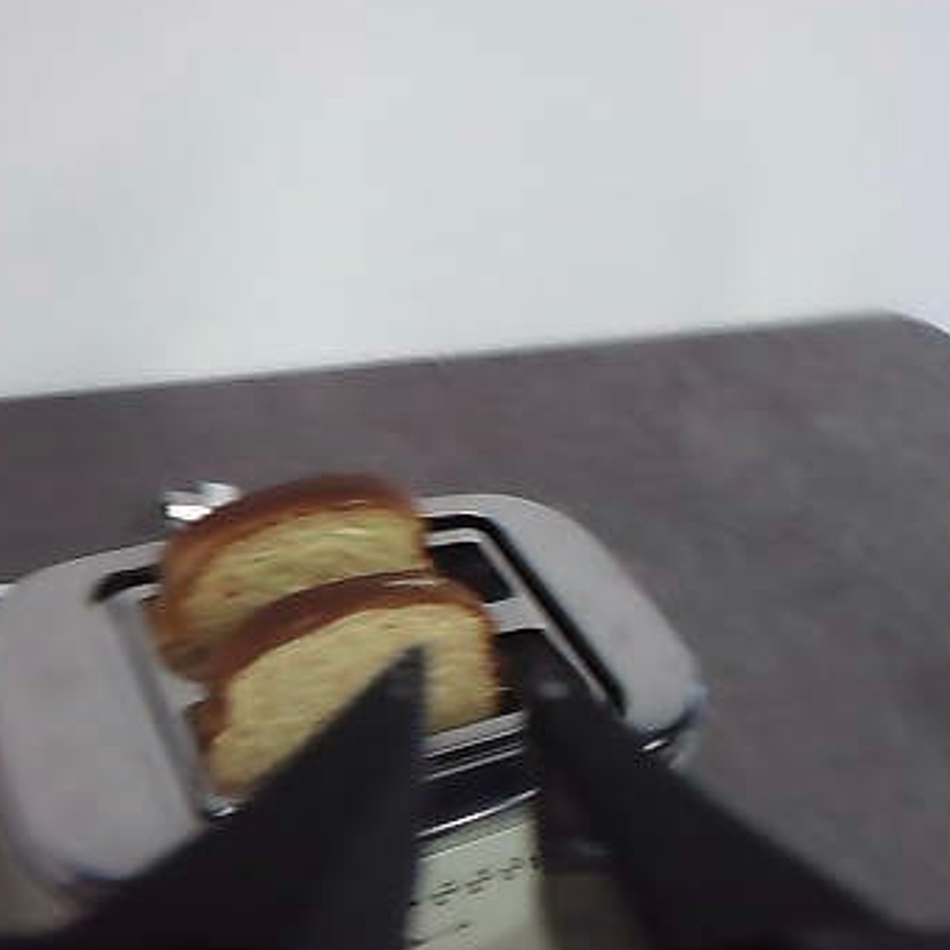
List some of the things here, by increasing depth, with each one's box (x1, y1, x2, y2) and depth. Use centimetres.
- bread slice: [190, 573, 500, 796], 36.6 cm
- bread slice: [154, 475, 430, 676], 43.1 cm

